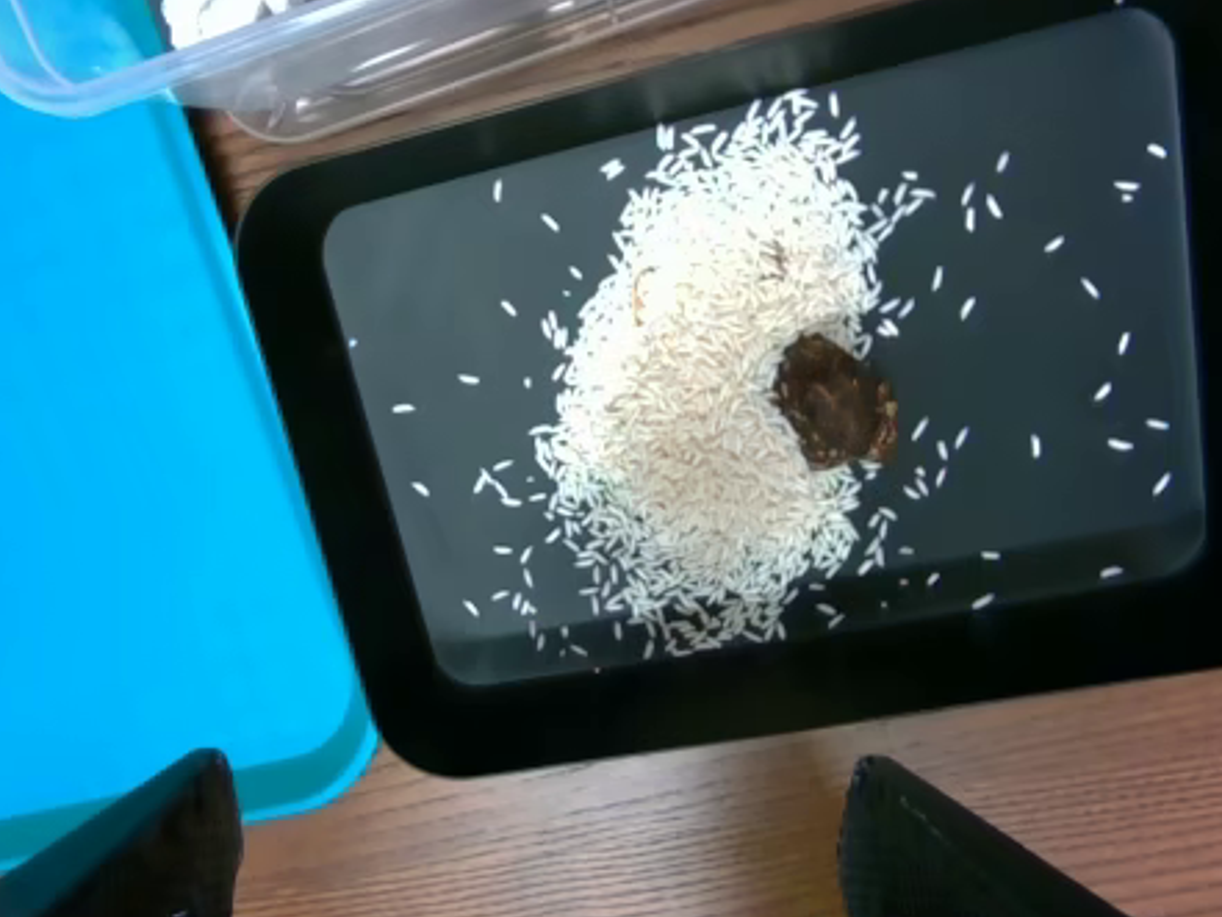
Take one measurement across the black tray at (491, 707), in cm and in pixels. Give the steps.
Real size ≈ 19.4 cm
Edge pixels: (769, 40), (869, 714)
Size in the image = √((869 - 769)² + (714 - 40)²) = 681 px
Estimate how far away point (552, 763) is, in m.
0.274
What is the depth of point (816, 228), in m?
0.260
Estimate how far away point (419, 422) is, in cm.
29.2
